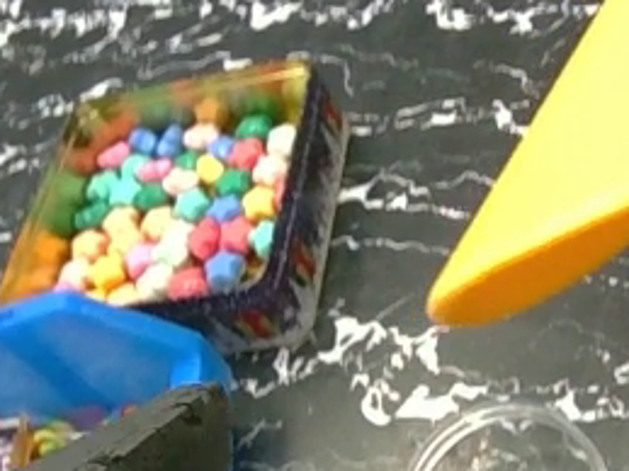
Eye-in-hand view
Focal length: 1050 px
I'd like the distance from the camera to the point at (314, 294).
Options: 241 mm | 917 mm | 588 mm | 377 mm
588 mm
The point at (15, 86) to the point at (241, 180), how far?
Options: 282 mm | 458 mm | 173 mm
282 mm
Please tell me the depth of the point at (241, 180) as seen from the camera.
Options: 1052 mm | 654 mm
654 mm
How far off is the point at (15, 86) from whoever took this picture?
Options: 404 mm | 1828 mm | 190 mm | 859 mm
859 mm
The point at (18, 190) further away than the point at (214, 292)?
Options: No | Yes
Yes
